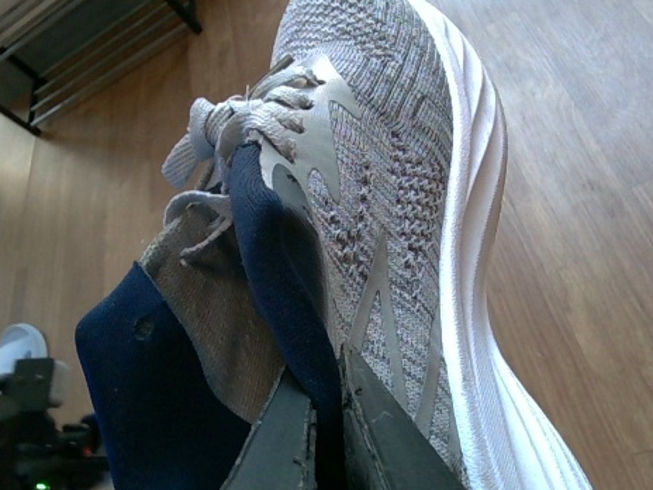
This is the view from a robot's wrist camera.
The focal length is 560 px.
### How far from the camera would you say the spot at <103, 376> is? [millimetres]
It's 135 millimetres away.

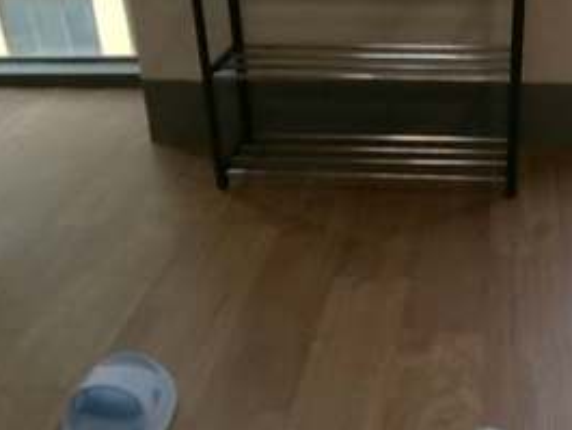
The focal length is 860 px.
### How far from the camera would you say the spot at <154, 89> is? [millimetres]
It's 1712 millimetres away.

